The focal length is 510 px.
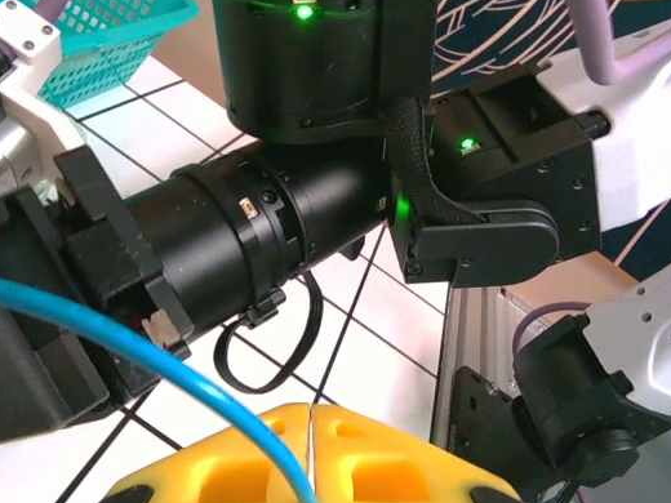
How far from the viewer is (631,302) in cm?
32.3

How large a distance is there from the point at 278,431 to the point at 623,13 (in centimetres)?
59.1

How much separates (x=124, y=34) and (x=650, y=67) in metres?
0.345

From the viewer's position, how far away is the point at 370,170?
0.608ft

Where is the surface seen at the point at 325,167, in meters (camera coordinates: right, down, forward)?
(-0.004, -0.029, 0.176)

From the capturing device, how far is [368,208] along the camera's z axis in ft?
0.617

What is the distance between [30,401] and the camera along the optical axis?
115mm

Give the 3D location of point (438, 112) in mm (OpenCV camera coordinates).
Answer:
(39, -53, 196)

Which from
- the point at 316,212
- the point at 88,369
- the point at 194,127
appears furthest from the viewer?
the point at 194,127

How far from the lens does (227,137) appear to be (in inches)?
22.22

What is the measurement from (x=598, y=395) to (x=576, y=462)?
4.7 centimetres

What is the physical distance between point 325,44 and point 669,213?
1.927 feet

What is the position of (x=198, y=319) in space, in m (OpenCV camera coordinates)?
(-0.042, 0.020, 0.152)

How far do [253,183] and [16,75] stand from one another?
0.085 m

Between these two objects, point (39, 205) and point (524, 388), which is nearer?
point (39, 205)

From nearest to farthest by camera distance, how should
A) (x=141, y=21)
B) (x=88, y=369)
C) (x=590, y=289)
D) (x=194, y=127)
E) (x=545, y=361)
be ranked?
(x=88, y=369) → (x=545, y=361) → (x=141, y=21) → (x=194, y=127) → (x=590, y=289)

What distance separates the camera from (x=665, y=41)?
174 millimetres

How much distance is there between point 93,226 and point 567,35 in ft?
1.825

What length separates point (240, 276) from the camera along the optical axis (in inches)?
6.33

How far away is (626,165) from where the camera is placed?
18.3 centimetres

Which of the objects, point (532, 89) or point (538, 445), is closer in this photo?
point (532, 89)

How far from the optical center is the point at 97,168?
132mm

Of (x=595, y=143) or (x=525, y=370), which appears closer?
(x=595, y=143)
